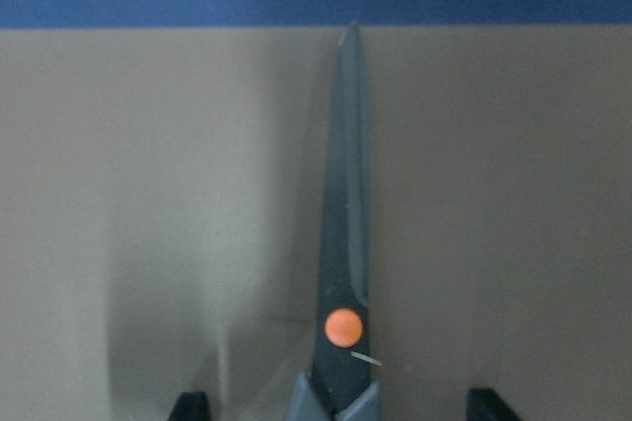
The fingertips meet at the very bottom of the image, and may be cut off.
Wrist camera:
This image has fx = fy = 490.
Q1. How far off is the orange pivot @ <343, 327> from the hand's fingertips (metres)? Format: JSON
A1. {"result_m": 0.040}

